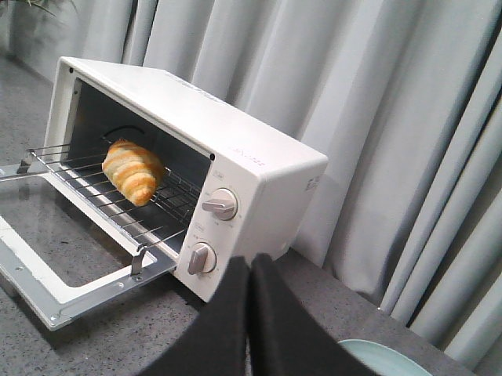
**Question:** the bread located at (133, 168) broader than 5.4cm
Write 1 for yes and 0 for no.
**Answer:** 1

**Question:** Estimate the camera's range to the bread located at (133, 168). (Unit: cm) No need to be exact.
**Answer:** 52cm.

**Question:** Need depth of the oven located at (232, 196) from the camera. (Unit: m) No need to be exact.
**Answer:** 0.42m.

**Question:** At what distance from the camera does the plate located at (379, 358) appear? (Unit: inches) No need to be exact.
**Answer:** 20in.

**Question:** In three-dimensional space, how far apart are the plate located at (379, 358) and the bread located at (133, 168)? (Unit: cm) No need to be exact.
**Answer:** 41cm.

